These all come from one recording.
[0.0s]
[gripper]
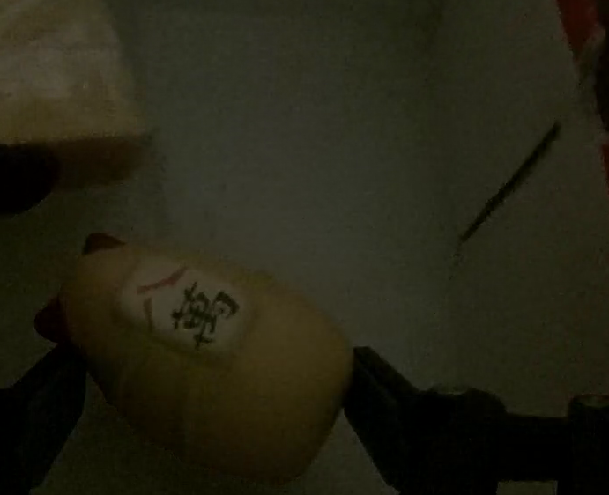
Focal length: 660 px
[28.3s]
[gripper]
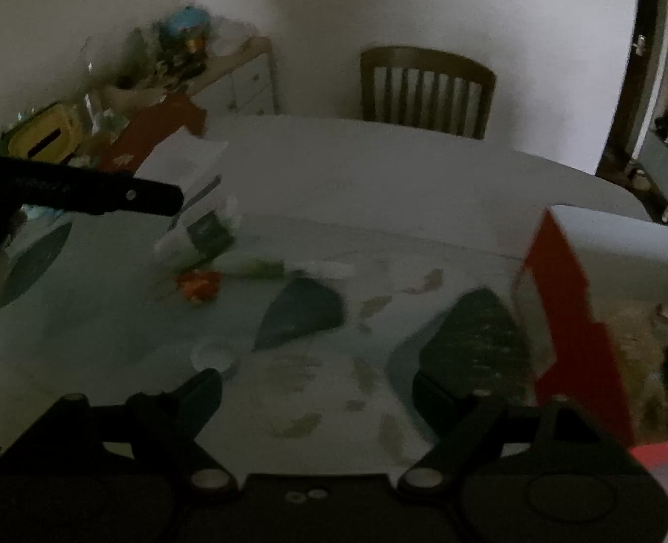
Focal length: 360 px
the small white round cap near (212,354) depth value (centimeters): 29.1
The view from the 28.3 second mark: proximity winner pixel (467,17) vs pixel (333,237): pixel (333,237)
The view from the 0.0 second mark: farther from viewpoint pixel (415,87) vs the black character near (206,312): pixel (415,87)
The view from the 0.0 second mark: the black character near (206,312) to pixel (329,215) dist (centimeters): 10.0
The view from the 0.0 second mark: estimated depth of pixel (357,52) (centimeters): 24.8
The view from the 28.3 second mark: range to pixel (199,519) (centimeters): 4.2
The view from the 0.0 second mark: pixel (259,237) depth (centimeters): 21.3
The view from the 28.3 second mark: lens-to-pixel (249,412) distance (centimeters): 26.1
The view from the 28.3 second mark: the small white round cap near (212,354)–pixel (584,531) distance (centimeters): 29.6
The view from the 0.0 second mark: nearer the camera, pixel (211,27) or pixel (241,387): pixel (241,387)
